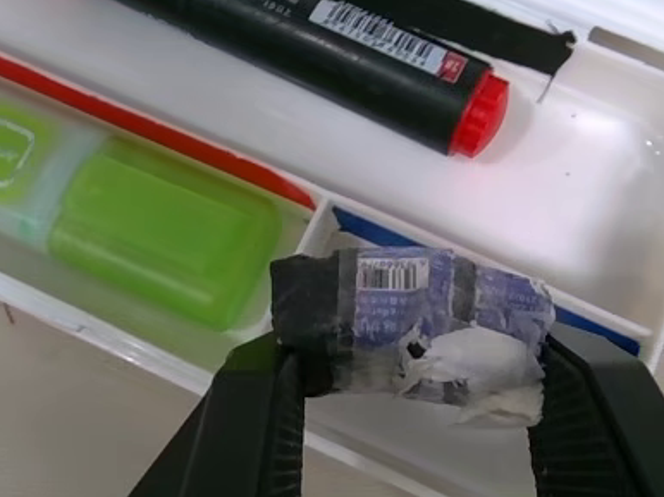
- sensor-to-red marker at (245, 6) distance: 13 cm
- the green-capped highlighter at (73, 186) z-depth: 12 cm
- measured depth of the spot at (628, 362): 8 cm
